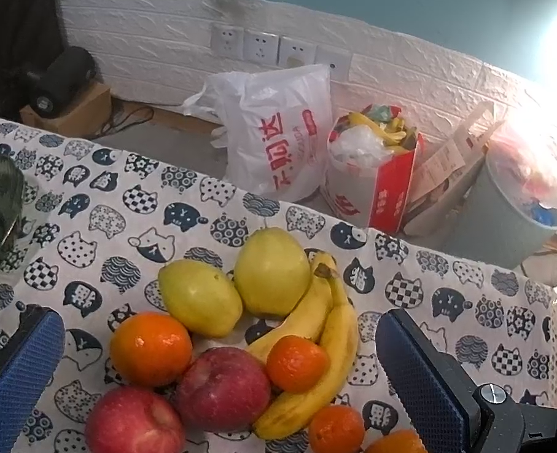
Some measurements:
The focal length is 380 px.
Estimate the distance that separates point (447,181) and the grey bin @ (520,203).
The distance separating point (447,181) and the grey bin @ (520,203) is roughly 0.194 metres.
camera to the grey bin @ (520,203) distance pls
Measured from the camera, the grey bin @ (520,203) is 0.634 metres away.
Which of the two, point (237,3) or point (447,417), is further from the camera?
Checking point (237,3) against point (447,417), the farther from the camera turns out to be point (237,3).
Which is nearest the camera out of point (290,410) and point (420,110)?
When point (290,410) and point (420,110) are compared by distance to the camera, the closer is point (290,410).
